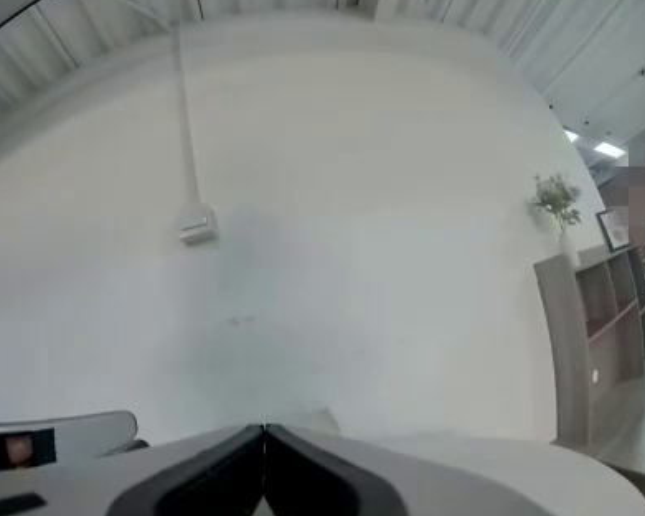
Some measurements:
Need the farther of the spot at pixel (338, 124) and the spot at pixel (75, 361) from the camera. My answer is the spot at pixel (338, 124).
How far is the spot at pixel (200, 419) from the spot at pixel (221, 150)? Roughly 728 millimetres.
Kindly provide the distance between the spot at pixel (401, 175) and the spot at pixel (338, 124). Best guess: 250 millimetres.
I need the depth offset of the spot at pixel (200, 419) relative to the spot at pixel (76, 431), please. 377 millimetres behind.
